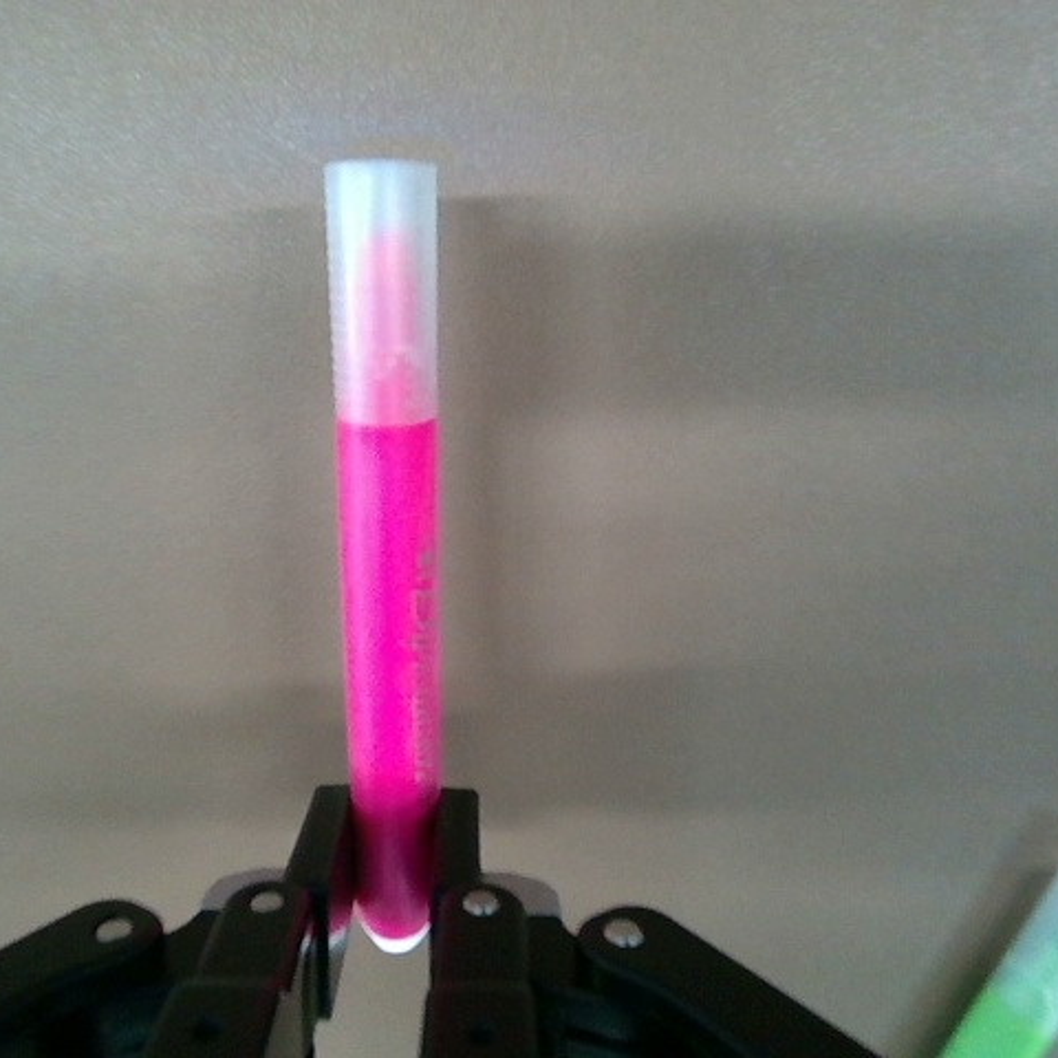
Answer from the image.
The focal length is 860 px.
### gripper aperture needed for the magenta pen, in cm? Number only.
1.4

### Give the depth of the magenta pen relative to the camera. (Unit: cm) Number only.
11.0

